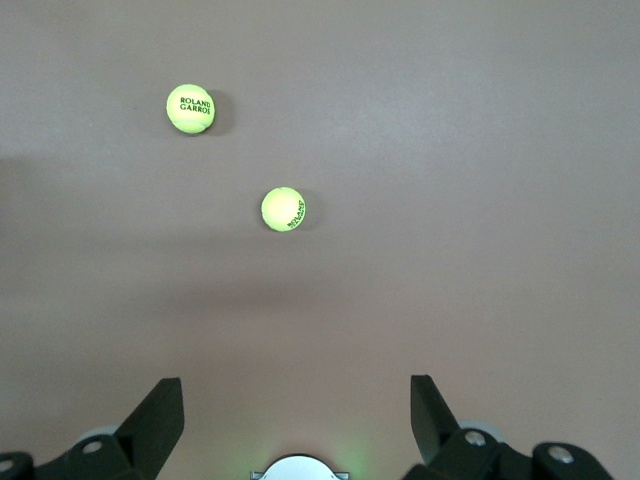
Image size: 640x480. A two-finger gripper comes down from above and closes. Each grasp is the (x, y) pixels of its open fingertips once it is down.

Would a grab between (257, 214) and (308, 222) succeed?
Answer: Yes

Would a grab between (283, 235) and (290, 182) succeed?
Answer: Yes

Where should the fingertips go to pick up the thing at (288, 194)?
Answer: [[265, 188], [303, 228]]

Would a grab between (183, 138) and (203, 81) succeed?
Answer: Yes

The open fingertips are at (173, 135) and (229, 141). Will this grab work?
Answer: No

